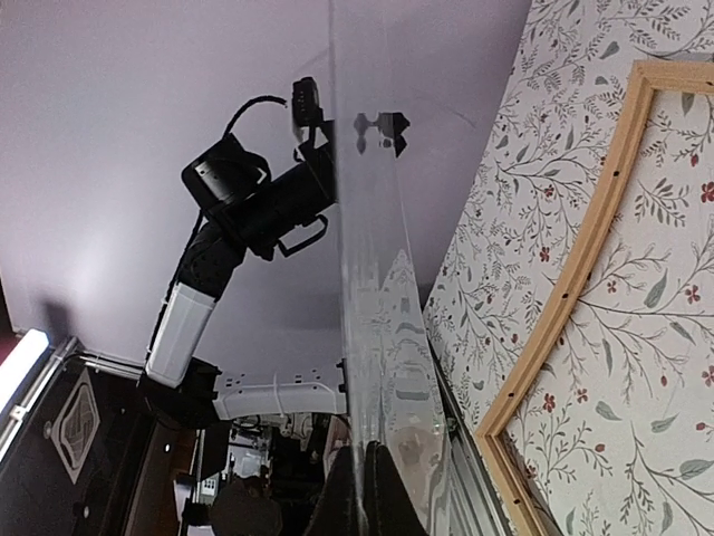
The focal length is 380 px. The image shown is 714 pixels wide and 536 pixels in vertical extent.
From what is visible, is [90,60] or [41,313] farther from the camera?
[41,313]

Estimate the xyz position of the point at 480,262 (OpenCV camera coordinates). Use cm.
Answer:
(17.5, -0.4, 53.1)

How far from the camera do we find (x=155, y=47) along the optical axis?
0.477m

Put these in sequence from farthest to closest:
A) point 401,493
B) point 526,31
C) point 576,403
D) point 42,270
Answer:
point 42,270
point 526,31
point 576,403
point 401,493

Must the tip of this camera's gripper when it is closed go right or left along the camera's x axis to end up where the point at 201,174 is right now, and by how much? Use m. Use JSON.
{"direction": "left", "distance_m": 0.162}

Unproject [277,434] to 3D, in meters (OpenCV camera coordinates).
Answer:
(-0.323, 0.667, 1.381)

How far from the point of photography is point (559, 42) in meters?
0.396

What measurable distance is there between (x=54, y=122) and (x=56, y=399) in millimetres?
554

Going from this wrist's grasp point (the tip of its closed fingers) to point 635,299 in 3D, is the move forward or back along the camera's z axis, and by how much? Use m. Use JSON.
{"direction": "forward", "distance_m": 0.170}

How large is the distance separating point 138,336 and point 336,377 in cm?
46.9

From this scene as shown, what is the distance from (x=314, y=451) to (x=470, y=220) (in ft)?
3.938

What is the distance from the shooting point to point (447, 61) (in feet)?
1.827

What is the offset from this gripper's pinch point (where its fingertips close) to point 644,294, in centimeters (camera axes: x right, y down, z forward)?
(23.6, -2.9, 16.1)

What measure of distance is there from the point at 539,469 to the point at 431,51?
604mm

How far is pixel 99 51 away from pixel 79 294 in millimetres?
476

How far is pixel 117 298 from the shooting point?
0.660 metres

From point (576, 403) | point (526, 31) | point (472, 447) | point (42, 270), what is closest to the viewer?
point (576, 403)

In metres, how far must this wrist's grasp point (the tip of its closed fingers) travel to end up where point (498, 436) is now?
0.371

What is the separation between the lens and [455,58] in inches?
21.84

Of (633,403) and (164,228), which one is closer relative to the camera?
(633,403)

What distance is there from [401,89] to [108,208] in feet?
1.805

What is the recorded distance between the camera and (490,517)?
36.3 cm

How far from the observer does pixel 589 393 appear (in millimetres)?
289

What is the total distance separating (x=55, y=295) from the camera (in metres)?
0.635

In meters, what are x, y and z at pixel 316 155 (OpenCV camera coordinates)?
(-0.040, -0.102, 0.343)

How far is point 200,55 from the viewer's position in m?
0.497

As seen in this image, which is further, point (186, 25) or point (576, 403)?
point (186, 25)
